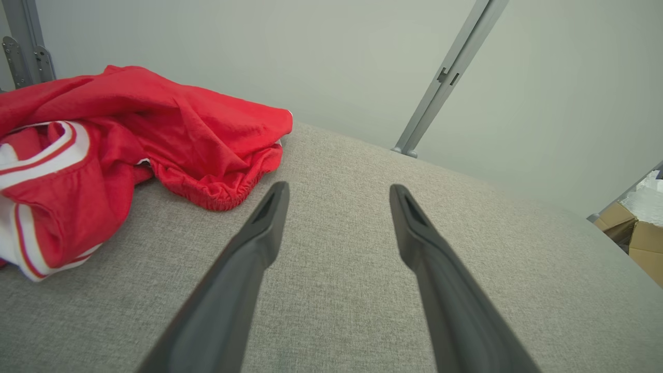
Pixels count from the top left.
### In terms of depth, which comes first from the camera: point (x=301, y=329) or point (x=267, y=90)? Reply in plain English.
The closer one is point (x=301, y=329).

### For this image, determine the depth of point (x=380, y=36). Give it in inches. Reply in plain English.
It's 22.7 inches away.

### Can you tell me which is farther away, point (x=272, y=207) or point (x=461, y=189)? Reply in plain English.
Looks like point (x=461, y=189).

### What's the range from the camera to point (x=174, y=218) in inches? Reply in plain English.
It's about 7.9 inches away.

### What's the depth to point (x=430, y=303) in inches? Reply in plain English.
Depth: 2.8 inches.

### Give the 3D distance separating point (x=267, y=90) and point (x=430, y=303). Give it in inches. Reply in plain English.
About 24.5 inches, straight-line.

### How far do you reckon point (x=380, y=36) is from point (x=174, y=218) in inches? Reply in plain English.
About 22.5 inches apart.

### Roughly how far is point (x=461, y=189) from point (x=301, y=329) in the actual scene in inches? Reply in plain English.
It comes to 13.9 inches.

